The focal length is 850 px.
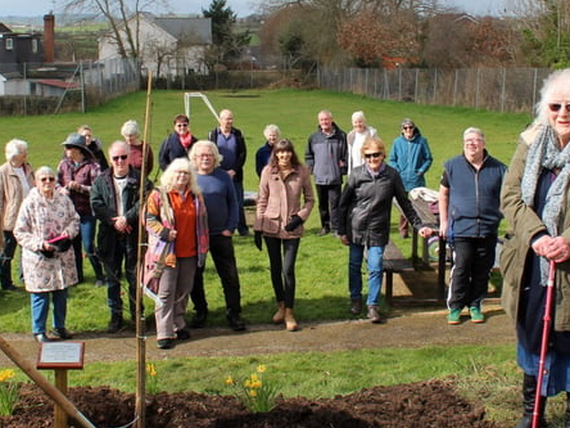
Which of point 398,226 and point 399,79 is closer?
point 398,226

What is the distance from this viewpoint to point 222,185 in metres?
8.32

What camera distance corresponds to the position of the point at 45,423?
509 centimetres

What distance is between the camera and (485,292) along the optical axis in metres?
8.46

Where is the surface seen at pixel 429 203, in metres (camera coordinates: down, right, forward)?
(-0.13, 1.85, 10.93)

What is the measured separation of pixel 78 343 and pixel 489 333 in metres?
4.46

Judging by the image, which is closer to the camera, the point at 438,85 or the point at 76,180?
the point at 76,180

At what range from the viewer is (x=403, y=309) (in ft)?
29.3

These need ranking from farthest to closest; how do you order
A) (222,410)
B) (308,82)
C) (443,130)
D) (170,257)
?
(308,82) > (443,130) > (170,257) > (222,410)

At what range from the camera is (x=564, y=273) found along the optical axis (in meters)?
4.58

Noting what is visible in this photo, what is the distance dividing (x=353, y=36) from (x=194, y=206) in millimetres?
51151

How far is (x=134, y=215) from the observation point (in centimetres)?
830

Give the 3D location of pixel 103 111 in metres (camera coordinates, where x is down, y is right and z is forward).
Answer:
(-5.01, -8.87, 41.54)

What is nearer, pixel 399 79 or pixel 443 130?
pixel 443 130

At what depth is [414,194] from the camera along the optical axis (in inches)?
444

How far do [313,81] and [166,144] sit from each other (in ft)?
179

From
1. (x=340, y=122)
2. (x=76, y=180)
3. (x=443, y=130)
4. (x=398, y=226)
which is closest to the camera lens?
(x=76, y=180)

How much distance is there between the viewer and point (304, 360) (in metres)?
7.11

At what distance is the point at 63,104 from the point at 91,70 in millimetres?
7911

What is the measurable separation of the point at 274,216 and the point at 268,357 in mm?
1815

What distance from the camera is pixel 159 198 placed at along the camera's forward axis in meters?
7.72

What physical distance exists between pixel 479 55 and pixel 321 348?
45675 mm

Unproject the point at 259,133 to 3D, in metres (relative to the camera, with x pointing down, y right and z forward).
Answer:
(-3.07, -0.95, 32.27)
